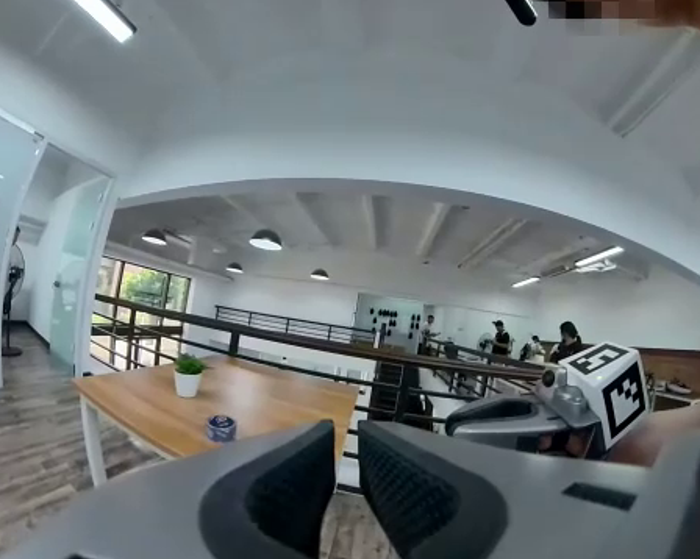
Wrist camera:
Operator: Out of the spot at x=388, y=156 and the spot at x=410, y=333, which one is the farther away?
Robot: spot at x=410, y=333
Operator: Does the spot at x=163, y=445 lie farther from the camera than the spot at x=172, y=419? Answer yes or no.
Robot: No
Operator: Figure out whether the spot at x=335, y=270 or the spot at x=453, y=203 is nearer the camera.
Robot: spot at x=453, y=203
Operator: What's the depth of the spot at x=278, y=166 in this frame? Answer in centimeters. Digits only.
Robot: 182
